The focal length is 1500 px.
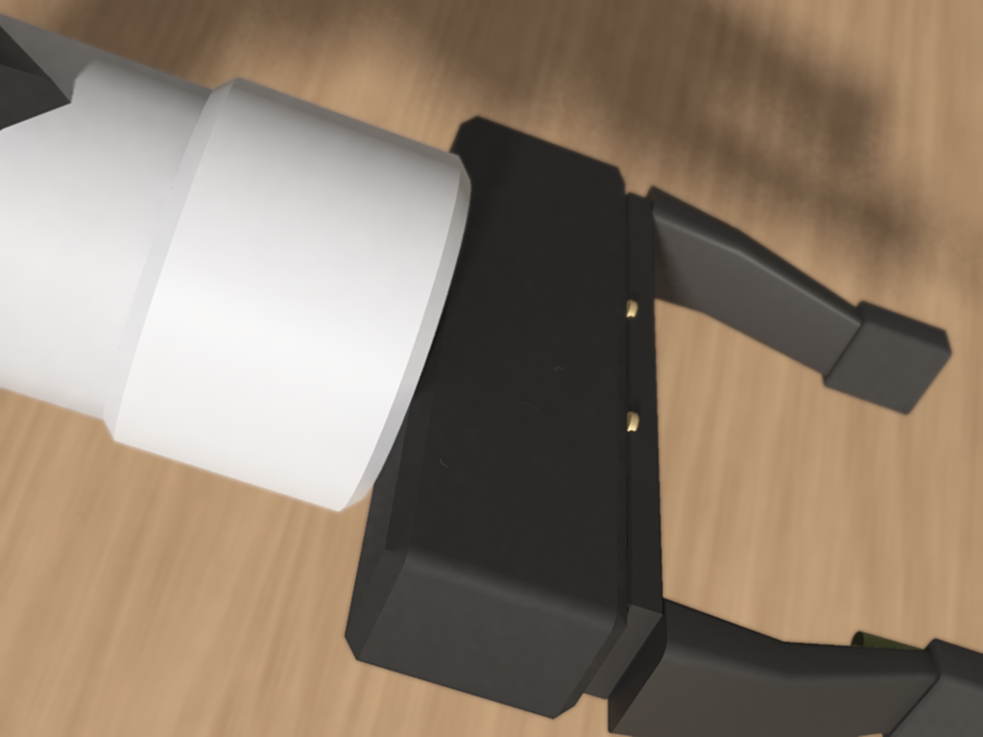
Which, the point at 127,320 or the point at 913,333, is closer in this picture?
the point at 127,320

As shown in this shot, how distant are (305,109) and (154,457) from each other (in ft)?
0.82

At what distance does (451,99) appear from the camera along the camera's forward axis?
22.19 inches

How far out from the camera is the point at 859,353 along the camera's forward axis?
32.6cm

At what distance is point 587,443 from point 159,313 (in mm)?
73

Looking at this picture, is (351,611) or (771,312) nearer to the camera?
(351,611)

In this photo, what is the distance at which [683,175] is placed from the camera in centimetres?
54.1

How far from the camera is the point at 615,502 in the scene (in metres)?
0.24

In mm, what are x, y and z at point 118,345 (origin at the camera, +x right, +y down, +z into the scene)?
(-60, -4, 242)

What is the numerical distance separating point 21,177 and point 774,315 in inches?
6.55

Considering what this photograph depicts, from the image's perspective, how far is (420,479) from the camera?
229 mm

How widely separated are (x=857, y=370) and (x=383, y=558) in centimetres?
14.7

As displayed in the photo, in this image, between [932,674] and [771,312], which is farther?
[771,312]

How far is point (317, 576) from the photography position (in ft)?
1.51

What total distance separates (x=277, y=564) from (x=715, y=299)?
0.620 ft

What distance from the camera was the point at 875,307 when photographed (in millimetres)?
327

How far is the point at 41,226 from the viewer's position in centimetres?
23.5

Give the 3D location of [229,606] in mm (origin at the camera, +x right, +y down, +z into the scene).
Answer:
(-79, 72, 456)

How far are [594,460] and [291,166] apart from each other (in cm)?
6.9

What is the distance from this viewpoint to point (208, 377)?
24.2cm

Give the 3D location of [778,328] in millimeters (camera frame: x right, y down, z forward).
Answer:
(63, -9, 331)
